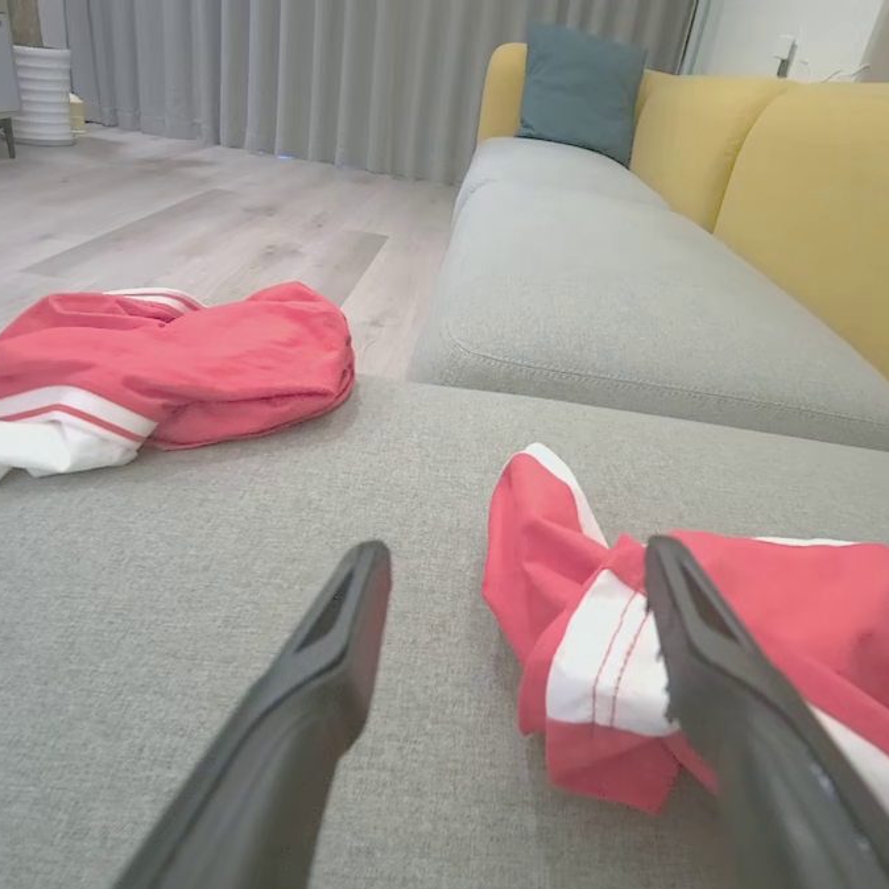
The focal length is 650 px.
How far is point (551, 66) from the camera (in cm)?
241.0
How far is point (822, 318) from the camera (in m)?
1.000
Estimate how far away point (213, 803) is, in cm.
6.1
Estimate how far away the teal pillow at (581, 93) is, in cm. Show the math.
True size ≈ 43.2 cm
Endpoints: (524, 85), (635, 102)
Size in the image = √((635 − 524)² + (102 − 85)²) = 112 px
Distance from the camera = focal length × true size ÷ size in the image = 650 × 43.2 ÷ 112 = 250.7 cm
